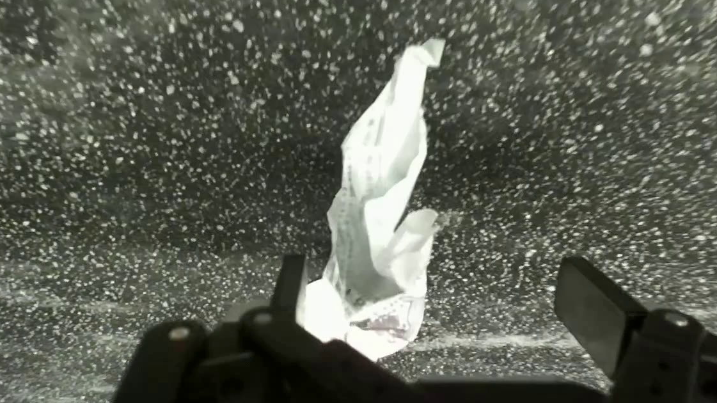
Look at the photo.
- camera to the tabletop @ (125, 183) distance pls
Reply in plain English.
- Measured from the camera, the tabletop @ (125, 183) is 214 mm away.
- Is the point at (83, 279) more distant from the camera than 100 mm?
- yes
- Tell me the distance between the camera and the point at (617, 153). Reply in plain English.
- The depth at the point at (617, 153) is 214 mm.
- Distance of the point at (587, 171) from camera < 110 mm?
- no
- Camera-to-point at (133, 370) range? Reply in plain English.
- The distance from the camera to the point at (133, 370) is 93 mm.
